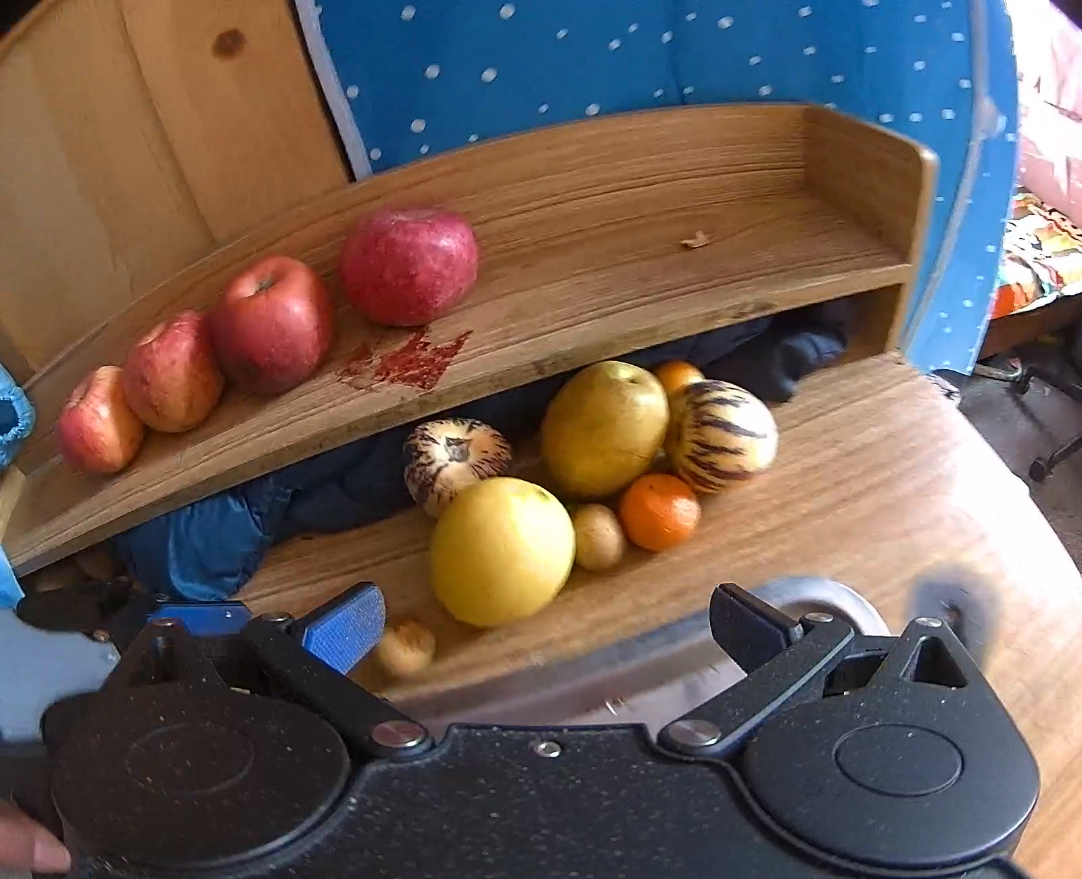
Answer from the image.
Q: Could the gripper sweep through the whole left half of the photo and hit the striped melon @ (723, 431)?
A: No
Q: Sweeping sideways from the photo's centre, which direction gets you to the edge without ever passing the striped melon, right or left?
A: Left
